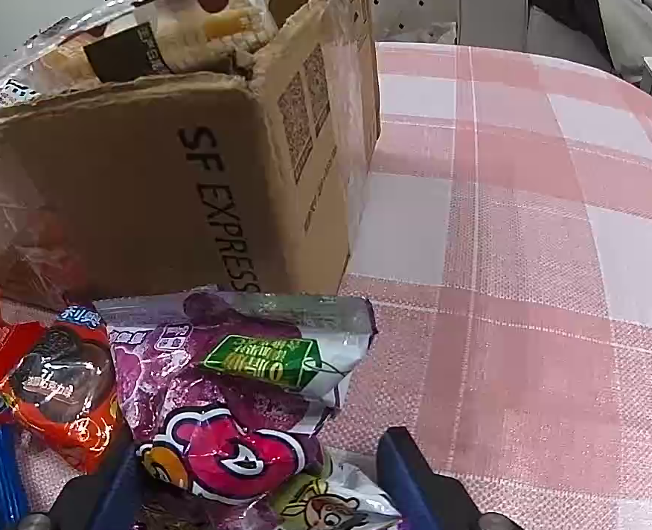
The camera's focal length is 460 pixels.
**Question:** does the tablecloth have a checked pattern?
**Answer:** yes, it's checked in pink and white.

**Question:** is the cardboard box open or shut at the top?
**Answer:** it's open, with packaged stuff sticking out of the top.

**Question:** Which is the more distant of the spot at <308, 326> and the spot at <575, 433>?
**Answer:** spot at <575, 433>

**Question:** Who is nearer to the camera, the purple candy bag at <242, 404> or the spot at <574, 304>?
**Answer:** purple candy bag at <242, 404>

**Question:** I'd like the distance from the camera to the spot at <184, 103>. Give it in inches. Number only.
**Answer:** 3.8

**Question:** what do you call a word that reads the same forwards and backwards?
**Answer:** it's called a palindrome, like "level".

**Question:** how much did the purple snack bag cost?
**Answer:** can't tell from the photo

